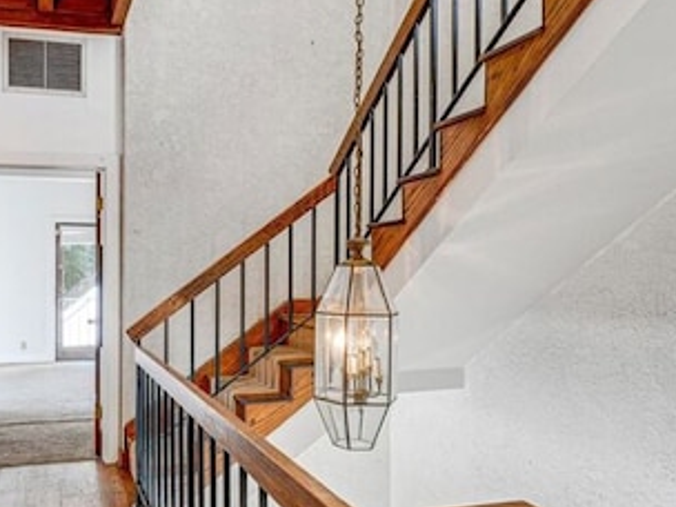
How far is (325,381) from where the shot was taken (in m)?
2.14

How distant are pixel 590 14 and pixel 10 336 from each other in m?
8.29

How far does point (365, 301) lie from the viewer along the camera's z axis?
79.4 inches

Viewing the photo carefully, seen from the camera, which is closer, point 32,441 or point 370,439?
point 370,439

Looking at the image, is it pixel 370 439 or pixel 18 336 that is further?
pixel 18 336

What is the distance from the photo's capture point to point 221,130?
4.25 meters

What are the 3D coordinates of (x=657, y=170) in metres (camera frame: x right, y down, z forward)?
(0.92, -0.25, 2.24)

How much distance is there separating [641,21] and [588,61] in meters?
0.13

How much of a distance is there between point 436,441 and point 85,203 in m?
6.76

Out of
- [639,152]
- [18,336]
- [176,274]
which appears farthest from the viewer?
[18,336]

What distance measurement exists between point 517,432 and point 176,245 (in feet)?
7.48

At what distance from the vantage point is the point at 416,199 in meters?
2.45

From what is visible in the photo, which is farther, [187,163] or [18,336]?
[18,336]

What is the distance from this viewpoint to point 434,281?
2494 mm

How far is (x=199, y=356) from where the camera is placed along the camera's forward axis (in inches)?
162

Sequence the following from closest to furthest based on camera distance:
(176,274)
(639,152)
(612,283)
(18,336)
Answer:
1. (639,152)
2. (612,283)
3. (176,274)
4. (18,336)

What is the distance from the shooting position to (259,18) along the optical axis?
4377 millimetres

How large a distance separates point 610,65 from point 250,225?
9.18ft

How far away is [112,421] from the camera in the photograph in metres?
4.11

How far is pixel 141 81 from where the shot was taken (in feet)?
13.3

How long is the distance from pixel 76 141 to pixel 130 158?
17.3 inches

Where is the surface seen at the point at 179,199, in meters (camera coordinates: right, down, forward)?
(-1.02, -0.35, 4.14)

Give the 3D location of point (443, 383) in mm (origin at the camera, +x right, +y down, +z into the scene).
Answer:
(445, 585, 3126)
